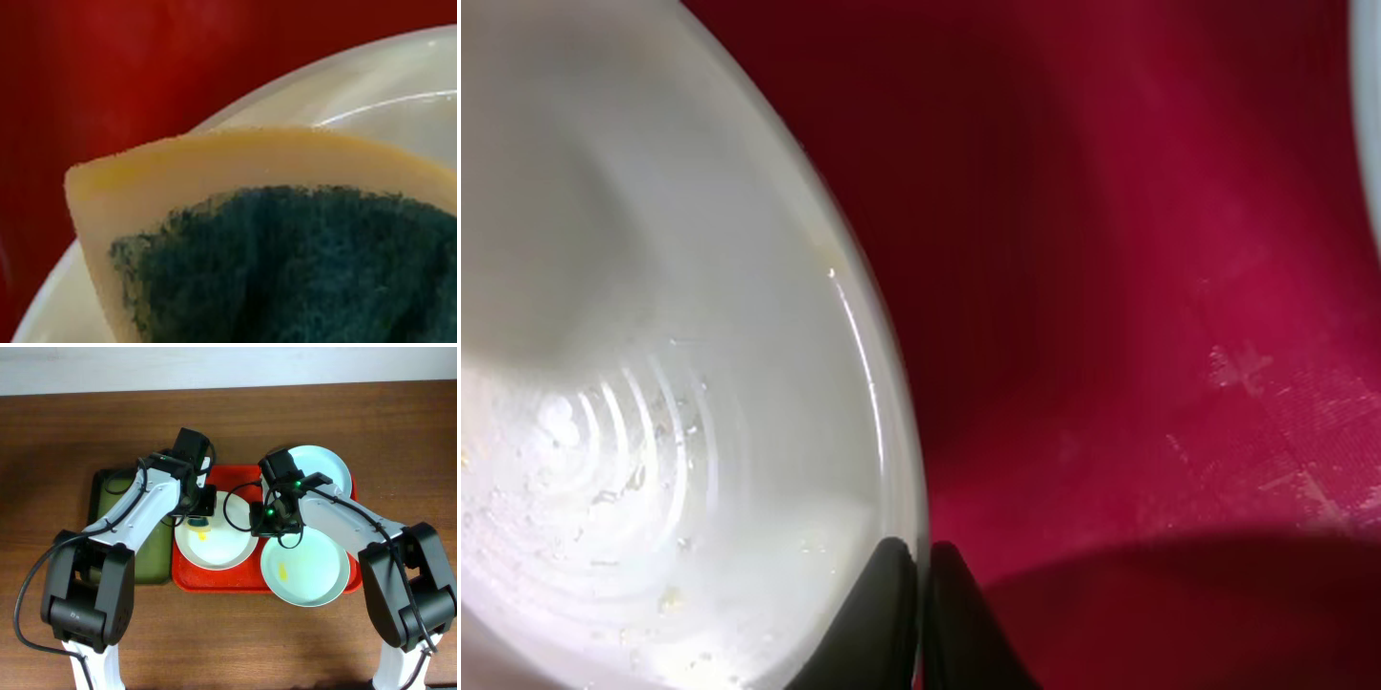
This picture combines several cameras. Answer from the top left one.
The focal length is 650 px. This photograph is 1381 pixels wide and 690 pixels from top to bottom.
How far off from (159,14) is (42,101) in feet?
0.087

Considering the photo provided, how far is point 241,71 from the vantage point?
124 mm

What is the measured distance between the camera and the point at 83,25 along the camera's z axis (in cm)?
12.2

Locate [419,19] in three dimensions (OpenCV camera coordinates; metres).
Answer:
(0.037, -0.029, 0.123)

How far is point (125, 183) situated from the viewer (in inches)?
3.82

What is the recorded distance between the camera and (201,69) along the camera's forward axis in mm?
124

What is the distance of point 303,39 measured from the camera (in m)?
0.124

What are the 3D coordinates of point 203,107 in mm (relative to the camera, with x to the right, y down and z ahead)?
(-4, -12, 125)

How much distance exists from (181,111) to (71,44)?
0.023 meters

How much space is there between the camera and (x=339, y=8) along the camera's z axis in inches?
4.84

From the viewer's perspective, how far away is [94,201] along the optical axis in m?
0.096

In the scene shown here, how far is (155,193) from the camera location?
9.6 cm

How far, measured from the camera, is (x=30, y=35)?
0.400 ft

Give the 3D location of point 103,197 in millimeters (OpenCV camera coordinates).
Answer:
(-18, 4, 96)
